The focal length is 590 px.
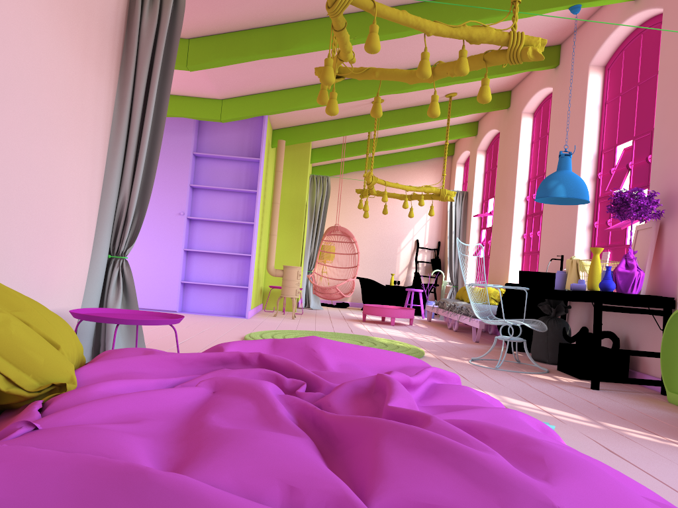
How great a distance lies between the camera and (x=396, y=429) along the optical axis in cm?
126

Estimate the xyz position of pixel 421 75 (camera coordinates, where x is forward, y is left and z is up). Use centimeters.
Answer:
(382, -54, 121)

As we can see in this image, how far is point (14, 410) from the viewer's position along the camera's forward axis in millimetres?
1679

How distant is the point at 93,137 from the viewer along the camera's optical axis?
3.65 meters

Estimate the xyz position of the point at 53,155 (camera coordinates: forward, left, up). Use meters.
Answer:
(3.15, 1.53, 0.56)

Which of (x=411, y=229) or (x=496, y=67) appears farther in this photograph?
(x=411, y=229)

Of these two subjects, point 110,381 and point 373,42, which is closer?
point 110,381

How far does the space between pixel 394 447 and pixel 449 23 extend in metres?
5.46

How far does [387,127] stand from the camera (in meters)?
9.90

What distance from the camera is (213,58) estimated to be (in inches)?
226

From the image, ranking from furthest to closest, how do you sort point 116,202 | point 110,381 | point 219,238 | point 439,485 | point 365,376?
point 219,238, point 116,202, point 365,376, point 110,381, point 439,485

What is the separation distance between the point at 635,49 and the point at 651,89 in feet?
2.16

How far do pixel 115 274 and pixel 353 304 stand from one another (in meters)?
10.3

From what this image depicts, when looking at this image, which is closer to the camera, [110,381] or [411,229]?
[110,381]

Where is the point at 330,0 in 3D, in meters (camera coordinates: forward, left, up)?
(3.53, 0.05, 1.56)

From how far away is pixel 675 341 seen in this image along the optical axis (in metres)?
4.66

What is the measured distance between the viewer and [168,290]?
8.46 metres

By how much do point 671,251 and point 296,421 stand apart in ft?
15.1

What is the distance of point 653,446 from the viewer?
3122 millimetres

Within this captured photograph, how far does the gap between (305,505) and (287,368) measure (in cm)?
95

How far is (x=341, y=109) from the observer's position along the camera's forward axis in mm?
9290

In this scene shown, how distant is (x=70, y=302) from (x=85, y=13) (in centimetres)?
169

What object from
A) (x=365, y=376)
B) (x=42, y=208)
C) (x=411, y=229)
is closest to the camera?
(x=365, y=376)
